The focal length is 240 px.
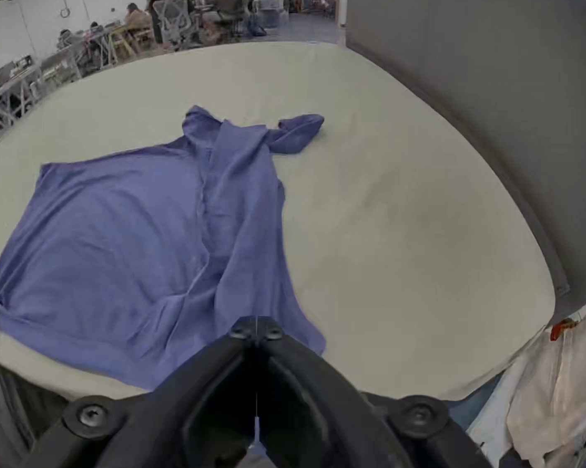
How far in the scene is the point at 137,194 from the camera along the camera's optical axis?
0.982 feet

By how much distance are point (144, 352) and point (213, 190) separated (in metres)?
0.22

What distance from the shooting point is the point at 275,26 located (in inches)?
161.31

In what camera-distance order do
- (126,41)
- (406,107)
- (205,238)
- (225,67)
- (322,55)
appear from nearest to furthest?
(205,238) < (406,107) < (225,67) < (322,55) < (126,41)

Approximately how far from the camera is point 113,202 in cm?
28.7

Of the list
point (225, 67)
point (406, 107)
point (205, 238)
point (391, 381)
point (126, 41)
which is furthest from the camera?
point (126, 41)

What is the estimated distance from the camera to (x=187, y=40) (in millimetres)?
2621

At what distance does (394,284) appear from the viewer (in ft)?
0.86

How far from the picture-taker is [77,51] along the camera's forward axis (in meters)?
2.08

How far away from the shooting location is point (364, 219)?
0.31 m

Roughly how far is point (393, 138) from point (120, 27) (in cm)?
534.4

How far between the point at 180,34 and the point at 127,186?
3744mm

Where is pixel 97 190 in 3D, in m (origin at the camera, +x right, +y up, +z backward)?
(-0.327, 0.069, -0.300)

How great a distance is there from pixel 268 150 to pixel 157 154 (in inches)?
7.96

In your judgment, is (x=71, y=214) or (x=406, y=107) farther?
(x=406, y=107)

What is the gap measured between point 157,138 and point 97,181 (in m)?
0.15

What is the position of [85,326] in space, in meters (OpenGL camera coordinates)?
(-0.233, -0.117, -0.189)

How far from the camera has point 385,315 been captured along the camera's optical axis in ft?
0.79

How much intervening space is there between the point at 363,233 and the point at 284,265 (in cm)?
11.1

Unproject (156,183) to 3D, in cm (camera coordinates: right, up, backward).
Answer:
(-20.9, 7.7, -31.6)

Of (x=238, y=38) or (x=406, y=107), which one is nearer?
(x=406, y=107)

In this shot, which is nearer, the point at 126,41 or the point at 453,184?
the point at 453,184

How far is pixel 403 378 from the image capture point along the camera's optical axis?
202 millimetres
